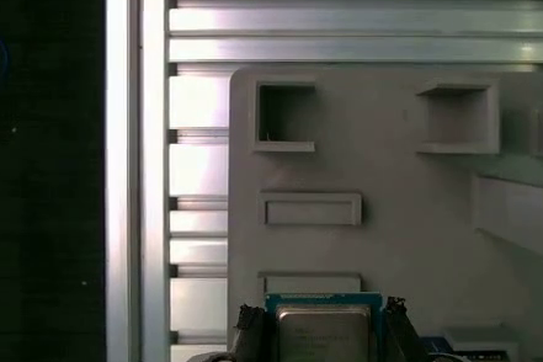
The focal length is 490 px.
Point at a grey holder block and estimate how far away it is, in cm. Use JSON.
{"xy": [463, 110], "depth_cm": 27.7}
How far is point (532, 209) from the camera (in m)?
0.214
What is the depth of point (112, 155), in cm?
28.6
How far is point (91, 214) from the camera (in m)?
1.134
